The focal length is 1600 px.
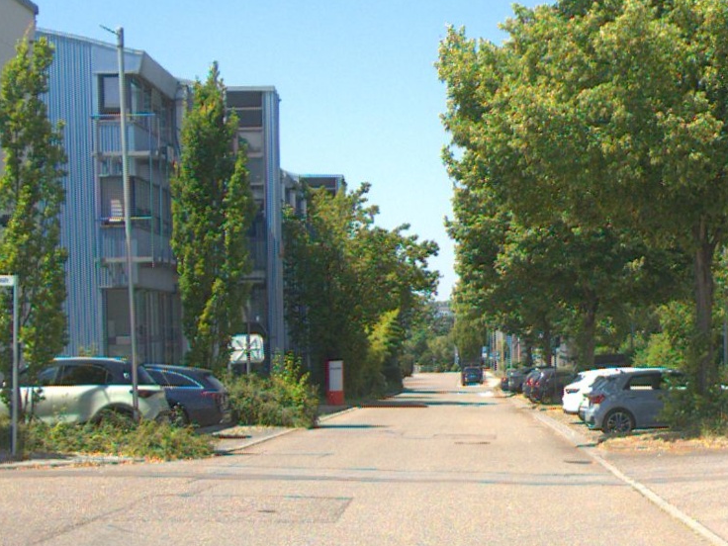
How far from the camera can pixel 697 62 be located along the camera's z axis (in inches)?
1113

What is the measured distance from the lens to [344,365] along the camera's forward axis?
73.2 meters

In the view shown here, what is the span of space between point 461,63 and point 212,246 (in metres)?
12.4

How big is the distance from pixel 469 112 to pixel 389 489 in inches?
496

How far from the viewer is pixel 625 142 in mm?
28072

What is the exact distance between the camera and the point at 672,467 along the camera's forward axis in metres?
24.3

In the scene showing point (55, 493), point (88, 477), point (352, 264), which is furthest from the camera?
point (352, 264)

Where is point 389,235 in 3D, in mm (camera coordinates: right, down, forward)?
(1218, -1674, 76012)

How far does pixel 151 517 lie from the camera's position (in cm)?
1711

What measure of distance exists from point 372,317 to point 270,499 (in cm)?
5262

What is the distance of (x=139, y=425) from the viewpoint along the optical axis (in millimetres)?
28388

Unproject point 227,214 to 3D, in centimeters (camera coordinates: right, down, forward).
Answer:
(-352, -144, 4278)

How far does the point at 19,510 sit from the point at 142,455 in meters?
8.71

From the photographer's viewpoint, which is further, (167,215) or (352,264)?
(352,264)

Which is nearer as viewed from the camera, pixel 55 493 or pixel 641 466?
pixel 55 493

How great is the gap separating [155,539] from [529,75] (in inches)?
707

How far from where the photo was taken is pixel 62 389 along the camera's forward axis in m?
29.7

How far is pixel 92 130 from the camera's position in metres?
51.4

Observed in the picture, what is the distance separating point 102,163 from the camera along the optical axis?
51.3 meters

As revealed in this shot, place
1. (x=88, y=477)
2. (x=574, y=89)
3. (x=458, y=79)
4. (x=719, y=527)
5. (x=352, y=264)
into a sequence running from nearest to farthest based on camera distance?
(x=719, y=527)
(x=88, y=477)
(x=574, y=89)
(x=458, y=79)
(x=352, y=264)

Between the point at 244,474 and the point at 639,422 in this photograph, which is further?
the point at 639,422

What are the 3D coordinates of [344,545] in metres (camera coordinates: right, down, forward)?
(-0.17, 2.32, 14.33)

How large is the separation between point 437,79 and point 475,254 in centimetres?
2916
